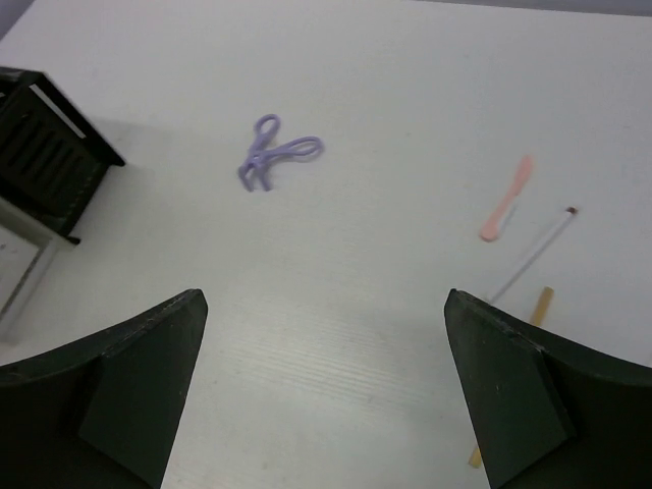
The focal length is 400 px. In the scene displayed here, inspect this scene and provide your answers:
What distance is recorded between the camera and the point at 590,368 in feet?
0.242

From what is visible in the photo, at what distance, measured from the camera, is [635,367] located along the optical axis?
76mm

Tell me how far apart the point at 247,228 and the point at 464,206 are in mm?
206

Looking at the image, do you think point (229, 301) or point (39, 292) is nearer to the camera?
point (229, 301)

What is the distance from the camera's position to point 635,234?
13.33 inches

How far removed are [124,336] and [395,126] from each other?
0.376 meters

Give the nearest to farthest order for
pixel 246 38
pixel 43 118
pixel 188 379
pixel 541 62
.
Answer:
pixel 188 379 → pixel 43 118 → pixel 541 62 → pixel 246 38

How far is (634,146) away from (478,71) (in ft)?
0.555

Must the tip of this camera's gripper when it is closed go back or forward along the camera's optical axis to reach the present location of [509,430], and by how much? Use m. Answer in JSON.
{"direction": "back", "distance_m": 0.054}

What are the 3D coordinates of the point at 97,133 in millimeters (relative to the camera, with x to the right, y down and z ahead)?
(-229, -111, 405)

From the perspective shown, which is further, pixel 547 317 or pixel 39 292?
pixel 39 292

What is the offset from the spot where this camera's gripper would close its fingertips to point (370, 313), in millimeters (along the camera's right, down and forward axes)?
(40, 39, 191)

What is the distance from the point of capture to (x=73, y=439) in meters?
0.074

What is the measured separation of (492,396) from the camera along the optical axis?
4.14 inches

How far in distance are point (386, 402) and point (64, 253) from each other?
13.70 inches

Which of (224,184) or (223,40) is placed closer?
(224,184)

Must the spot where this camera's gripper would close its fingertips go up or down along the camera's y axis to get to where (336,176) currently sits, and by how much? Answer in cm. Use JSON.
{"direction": "up", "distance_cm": 8.7}

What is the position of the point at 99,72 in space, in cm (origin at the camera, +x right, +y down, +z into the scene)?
(-29.4, -22.4, 52.3)

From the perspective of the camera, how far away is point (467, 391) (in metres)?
0.125

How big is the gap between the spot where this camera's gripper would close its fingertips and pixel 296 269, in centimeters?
21.8

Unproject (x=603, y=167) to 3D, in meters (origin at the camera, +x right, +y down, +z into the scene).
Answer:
(0.262, -0.070, 0.370)

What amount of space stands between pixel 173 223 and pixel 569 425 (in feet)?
1.281

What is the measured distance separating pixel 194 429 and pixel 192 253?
0.157m

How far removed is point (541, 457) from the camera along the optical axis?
3.21 inches

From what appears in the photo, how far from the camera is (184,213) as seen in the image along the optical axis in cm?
40.9

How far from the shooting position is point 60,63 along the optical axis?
1.779ft

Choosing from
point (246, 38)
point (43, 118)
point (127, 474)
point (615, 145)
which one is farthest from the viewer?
point (246, 38)
